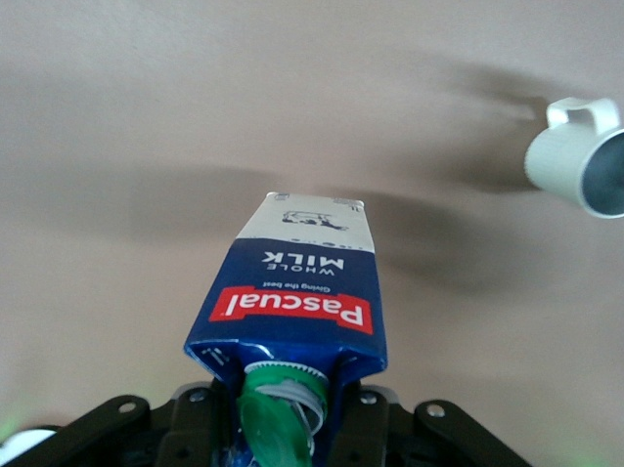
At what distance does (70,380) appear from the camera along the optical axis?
53.5cm

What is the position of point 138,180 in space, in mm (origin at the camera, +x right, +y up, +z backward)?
(-198, 61, -432)

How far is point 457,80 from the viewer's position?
39.7 cm

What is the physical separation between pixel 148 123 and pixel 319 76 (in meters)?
0.190

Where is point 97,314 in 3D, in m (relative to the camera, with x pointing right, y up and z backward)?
(-0.282, -0.106, -0.496)

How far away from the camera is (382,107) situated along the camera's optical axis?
406 millimetres

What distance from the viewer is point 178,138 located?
41.6cm

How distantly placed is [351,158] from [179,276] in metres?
0.258

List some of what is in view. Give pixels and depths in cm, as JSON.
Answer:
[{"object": "milk", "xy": [292, 292], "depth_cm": 13.3}]

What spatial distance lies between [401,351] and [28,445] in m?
0.565

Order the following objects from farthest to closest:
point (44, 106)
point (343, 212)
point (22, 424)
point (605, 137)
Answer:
point (22, 424) > point (44, 106) > point (605, 137) > point (343, 212)

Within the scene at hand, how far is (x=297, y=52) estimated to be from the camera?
1.267 feet

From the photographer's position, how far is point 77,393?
543 mm

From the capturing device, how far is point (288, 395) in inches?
4.31

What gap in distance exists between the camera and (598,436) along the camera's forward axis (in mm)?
584

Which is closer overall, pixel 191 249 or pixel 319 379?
pixel 319 379

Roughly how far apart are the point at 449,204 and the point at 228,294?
0.373 metres

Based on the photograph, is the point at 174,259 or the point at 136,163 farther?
the point at 174,259
